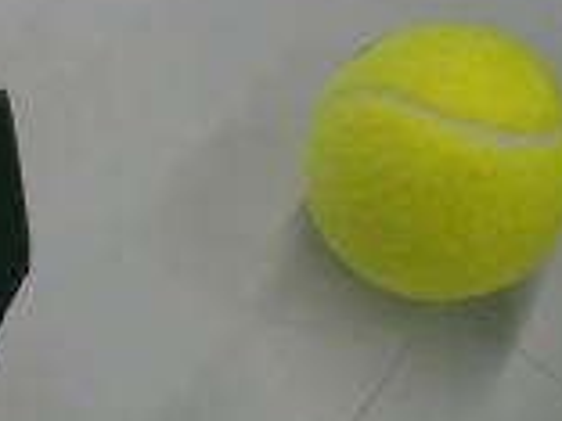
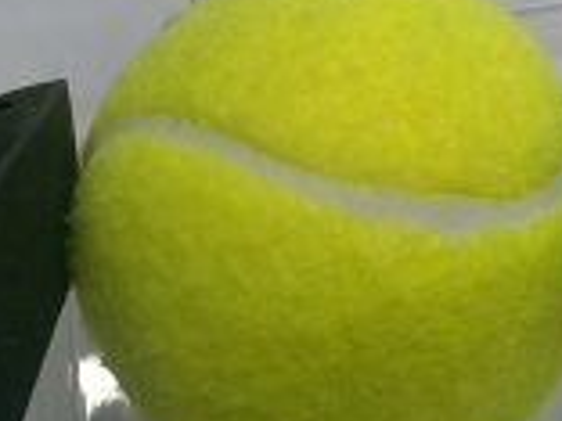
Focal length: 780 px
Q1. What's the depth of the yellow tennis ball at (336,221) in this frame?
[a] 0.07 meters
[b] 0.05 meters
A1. a

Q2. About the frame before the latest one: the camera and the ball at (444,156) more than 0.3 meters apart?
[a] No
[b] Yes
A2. a

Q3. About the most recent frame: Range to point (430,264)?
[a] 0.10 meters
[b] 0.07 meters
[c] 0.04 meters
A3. b

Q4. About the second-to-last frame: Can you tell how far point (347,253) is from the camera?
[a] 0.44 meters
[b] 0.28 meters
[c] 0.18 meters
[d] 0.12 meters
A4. c

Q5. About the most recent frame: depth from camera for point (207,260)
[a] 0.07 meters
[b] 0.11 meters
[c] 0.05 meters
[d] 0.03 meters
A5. a

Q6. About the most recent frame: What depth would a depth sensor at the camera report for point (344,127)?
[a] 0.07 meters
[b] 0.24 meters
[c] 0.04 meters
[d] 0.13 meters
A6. a

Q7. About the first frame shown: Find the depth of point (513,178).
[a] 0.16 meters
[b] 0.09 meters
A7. a

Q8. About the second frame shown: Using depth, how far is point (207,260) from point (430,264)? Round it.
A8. 0.02 meters

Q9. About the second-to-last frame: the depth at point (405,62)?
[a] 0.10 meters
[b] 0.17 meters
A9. b

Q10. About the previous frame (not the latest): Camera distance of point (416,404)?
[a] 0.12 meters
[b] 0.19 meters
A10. b

